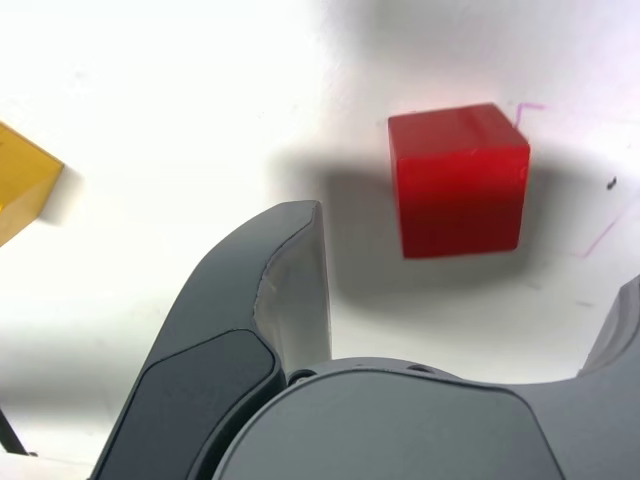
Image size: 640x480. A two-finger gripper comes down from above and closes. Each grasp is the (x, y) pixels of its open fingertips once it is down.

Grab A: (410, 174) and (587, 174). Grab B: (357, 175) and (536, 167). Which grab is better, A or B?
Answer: B

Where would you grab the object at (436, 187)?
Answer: [[393, 240], [510, 69]]

